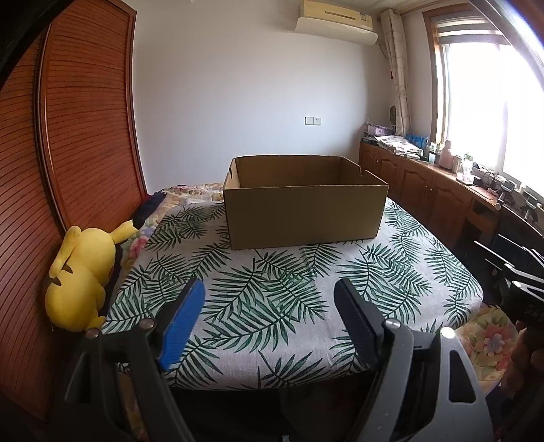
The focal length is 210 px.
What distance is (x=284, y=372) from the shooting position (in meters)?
0.188

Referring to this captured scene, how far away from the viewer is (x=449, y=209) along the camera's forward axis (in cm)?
102.0

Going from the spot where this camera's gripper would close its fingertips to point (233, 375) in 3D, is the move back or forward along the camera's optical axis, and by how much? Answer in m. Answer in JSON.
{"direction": "forward", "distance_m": 0.053}

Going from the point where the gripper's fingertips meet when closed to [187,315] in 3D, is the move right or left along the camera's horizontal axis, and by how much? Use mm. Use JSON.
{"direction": "left", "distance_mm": 40}

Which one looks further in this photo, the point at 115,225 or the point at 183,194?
the point at 183,194

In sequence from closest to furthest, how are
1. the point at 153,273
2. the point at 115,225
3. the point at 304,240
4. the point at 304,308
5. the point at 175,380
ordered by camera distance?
the point at 175,380, the point at 304,308, the point at 153,273, the point at 304,240, the point at 115,225

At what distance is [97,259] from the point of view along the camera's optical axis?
474mm

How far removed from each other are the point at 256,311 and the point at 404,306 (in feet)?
0.726

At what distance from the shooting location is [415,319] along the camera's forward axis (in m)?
0.226

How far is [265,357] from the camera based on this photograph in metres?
0.202

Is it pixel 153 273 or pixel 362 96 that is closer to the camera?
pixel 153 273

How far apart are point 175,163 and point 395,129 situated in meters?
2.433

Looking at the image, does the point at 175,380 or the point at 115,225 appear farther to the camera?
the point at 115,225

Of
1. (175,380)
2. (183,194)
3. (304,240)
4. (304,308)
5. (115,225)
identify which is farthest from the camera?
(183,194)

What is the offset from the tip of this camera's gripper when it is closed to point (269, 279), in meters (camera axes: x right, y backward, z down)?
(-0.001, -0.192, 0.050)

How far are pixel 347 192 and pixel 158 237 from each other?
1.324 feet

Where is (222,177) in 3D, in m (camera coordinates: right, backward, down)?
(-0.521, -2.214, -0.533)

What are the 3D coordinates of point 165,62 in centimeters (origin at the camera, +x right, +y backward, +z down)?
(-107.8, -144.6, -168.8)

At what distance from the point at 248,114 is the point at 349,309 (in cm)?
216.5

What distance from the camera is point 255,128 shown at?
1.982 metres

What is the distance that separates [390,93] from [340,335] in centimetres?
269.7

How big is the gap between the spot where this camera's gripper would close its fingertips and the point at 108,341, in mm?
101

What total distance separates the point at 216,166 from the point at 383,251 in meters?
2.063

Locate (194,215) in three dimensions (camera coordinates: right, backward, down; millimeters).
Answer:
(-194, -513, -28)

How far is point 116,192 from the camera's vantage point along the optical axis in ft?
2.841

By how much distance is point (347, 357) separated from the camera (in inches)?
7.75

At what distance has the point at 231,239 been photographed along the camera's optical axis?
373mm
